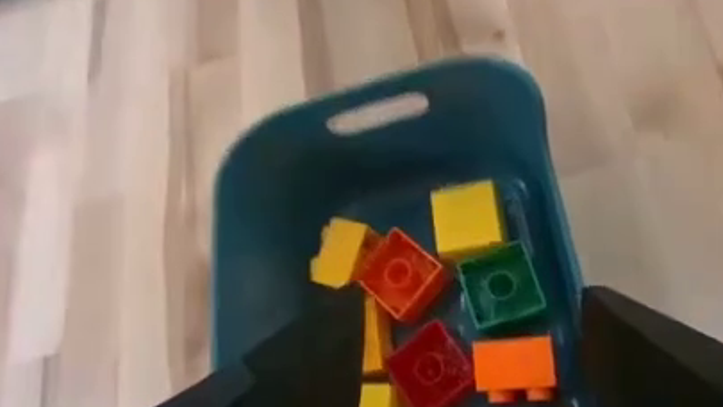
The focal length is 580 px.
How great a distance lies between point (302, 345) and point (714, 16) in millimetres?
291

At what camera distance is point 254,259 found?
0.27m

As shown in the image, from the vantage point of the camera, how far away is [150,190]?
38.6 centimetres

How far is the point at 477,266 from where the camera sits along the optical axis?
0.26 m

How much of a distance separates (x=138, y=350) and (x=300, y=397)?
310 mm

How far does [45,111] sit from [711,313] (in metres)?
0.46

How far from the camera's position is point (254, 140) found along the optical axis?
263mm

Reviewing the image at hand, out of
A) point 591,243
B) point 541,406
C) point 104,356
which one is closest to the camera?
point 541,406

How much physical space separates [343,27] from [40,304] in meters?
0.26

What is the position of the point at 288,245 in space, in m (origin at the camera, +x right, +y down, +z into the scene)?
(-0.035, 0.021, 0.292)

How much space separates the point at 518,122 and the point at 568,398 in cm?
11.8

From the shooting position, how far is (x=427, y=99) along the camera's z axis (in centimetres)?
25.0

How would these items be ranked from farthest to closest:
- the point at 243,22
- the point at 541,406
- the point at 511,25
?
the point at 243,22 > the point at 511,25 > the point at 541,406

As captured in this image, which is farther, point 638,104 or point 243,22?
point 243,22

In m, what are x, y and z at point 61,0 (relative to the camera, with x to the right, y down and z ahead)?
(-0.242, -0.165, 0.497)

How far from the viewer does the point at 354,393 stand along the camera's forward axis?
0.09 meters

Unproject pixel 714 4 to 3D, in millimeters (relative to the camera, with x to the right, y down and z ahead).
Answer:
(179, -101, 276)

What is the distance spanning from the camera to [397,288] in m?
0.27

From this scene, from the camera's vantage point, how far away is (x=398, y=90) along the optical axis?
0.24 metres

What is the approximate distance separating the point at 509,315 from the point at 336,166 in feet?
0.36

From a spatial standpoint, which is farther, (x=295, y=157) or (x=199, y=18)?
(x=199, y=18)

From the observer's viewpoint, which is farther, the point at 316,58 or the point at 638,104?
the point at 316,58

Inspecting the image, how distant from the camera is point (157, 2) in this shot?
1.474ft
